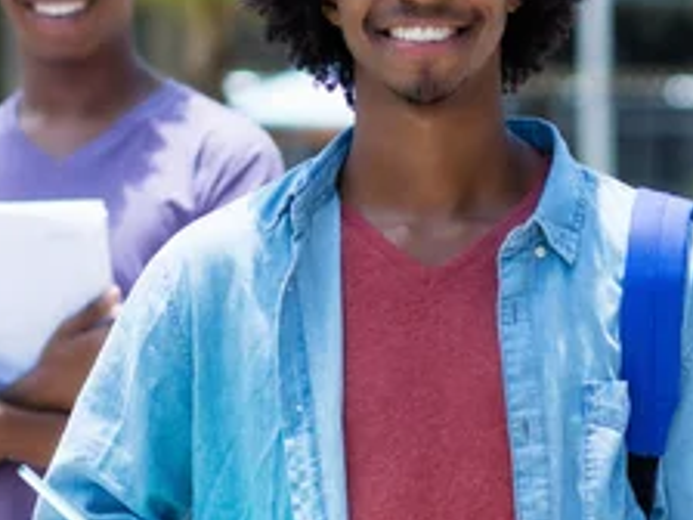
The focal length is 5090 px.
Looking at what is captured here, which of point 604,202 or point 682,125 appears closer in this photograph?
point 604,202

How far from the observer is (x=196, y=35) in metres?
34.2

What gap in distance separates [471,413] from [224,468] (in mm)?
330

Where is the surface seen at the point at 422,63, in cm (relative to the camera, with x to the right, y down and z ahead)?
(8, -21, 546)

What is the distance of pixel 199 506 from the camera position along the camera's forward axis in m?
5.53

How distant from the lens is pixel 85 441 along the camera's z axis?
220 inches

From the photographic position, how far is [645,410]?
5298 millimetres

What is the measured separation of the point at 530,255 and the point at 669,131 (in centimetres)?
4455

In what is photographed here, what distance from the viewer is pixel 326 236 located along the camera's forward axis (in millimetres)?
5540

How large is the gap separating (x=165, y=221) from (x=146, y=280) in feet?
6.44

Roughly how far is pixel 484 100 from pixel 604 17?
29749mm

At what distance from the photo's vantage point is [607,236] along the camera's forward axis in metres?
5.43

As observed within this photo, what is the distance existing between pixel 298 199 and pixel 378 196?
4.3 inches

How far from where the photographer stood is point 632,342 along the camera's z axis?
17.5ft

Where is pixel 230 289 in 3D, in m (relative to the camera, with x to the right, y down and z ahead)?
(-0.13, 0.03, 5.56)

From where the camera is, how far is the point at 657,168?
48626mm

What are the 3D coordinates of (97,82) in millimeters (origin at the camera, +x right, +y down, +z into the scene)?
(-394, -281, 8039)

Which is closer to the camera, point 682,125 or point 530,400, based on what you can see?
point 530,400

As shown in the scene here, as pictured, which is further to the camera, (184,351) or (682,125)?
(682,125)

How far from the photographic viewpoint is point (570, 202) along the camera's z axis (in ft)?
17.8

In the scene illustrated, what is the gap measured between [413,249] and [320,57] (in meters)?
0.45
